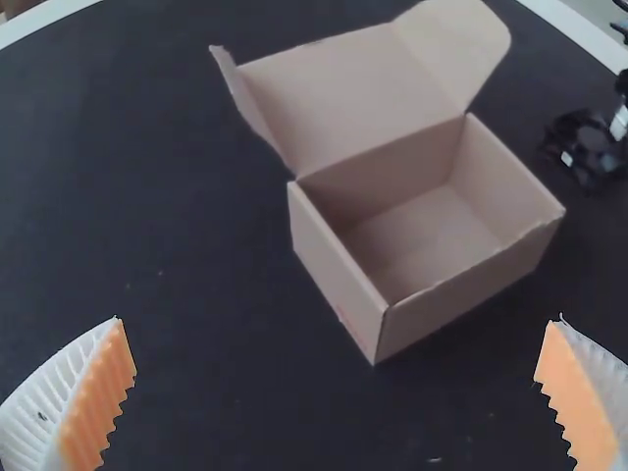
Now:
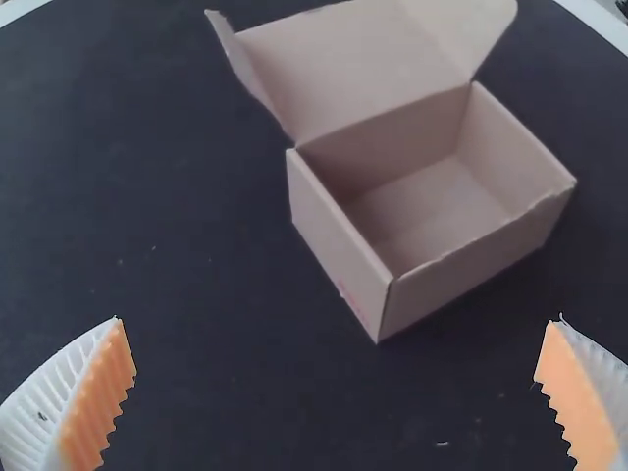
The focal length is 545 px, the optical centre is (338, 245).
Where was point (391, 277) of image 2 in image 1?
[386, 305]
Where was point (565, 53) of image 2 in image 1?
[559, 78]
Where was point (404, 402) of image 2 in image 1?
[399, 421]
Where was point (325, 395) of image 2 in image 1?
[324, 415]
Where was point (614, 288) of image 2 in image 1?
[603, 311]
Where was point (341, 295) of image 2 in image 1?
[340, 320]
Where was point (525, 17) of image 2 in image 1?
[520, 42]
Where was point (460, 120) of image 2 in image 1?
[454, 150]
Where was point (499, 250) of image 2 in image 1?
[491, 277]
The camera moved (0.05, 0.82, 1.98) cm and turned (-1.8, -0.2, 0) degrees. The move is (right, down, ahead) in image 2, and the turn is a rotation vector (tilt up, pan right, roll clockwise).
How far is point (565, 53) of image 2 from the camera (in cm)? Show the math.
In image 1: (559, 78)
Lens distortion: too large to triangulate
Estimated depth ~ 61.9 cm
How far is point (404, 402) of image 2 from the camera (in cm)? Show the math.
In image 1: (399, 421)
Lens distortion: too large to triangulate
Estimated depth ~ 36.5 cm
